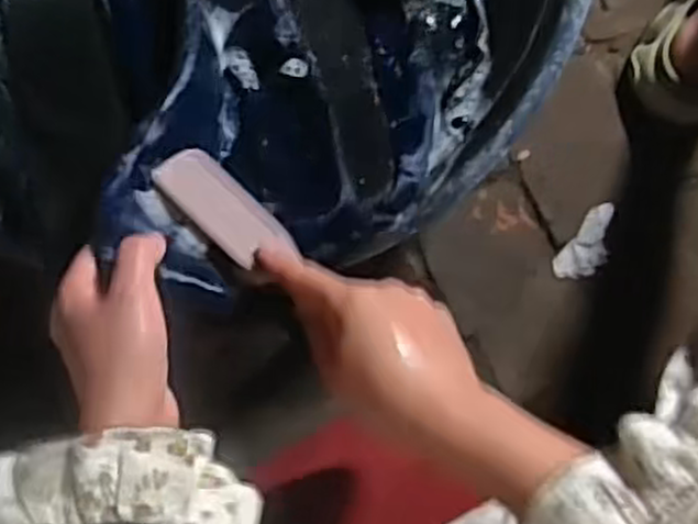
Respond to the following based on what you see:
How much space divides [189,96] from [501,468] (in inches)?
12.55

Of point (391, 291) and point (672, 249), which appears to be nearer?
point (391, 291)

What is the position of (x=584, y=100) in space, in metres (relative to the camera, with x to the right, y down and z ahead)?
(0.213, -0.146, 0.770)

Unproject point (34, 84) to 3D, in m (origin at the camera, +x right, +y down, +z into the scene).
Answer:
(-0.232, -0.132, 0.650)

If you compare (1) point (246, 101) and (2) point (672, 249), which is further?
(2) point (672, 249)

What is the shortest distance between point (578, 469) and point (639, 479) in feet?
0.091

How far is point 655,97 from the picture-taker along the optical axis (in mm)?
748

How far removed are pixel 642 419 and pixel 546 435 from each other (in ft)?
0.173

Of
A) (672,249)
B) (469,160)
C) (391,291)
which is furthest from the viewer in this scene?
(672,249)

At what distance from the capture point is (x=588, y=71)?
2.517 feet

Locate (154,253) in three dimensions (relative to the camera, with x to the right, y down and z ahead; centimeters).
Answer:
(-10.6, -0.5, 47.8)

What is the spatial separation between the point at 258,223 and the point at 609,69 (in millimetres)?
392

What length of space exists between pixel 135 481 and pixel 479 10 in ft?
1.524

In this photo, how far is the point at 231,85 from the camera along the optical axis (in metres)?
0.650

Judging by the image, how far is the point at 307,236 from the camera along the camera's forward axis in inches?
22.16

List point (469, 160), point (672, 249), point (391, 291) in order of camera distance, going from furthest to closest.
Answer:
point (672, 249), point (469, 160), point (391, 291)

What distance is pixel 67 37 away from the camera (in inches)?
25.12

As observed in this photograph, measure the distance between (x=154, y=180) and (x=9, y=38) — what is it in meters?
0.222

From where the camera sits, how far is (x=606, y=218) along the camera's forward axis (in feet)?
2.538

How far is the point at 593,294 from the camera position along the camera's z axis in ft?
2.551

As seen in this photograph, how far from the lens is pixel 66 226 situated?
58.4 centimetres

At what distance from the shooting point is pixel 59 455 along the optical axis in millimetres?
413

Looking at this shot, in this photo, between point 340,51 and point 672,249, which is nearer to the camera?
point 340,51
